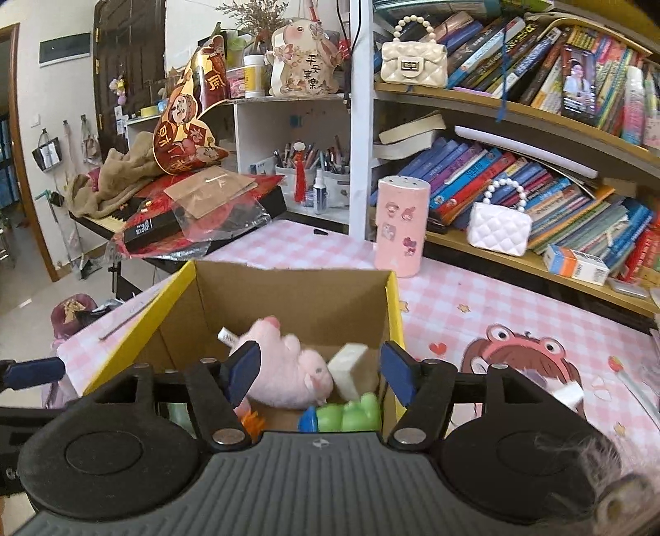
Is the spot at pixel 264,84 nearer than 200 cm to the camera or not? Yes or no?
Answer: yes
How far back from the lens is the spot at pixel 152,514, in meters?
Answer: 0.032 m
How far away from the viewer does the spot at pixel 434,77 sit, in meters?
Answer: 0.438 m
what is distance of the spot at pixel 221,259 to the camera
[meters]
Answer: 0.590 m
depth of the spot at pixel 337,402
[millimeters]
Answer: 305 mm
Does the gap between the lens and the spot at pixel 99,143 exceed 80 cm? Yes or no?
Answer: yes
